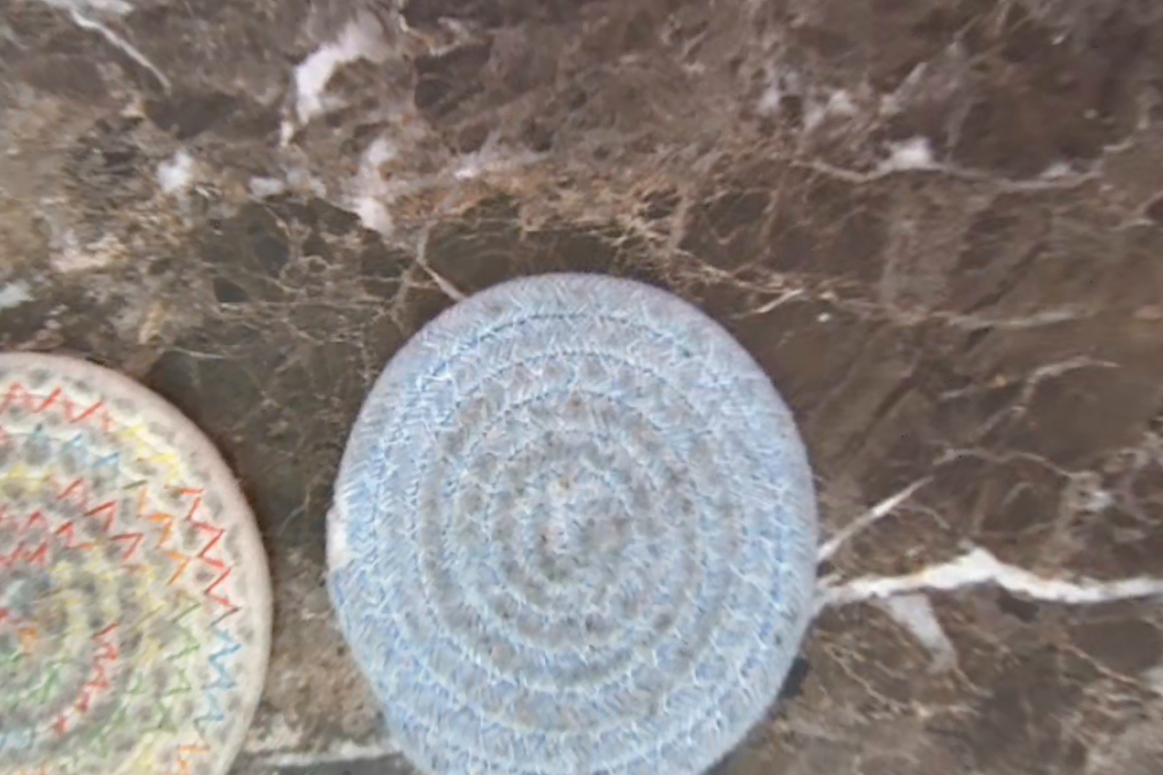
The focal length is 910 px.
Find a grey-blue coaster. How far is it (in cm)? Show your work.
Location: (575, 531)
Edges: (353, 652), (796, 430)
Apparent size = √((796 − 353)² + (652 − 430)²) = 496 px
Real size ≈ 10.4 cm
Distance = focal length × real size / apparent size = 910 × 10.4 / 496 = 19.1 cm
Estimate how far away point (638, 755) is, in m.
0.192
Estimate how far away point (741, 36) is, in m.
0.197
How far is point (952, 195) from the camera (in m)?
0.197
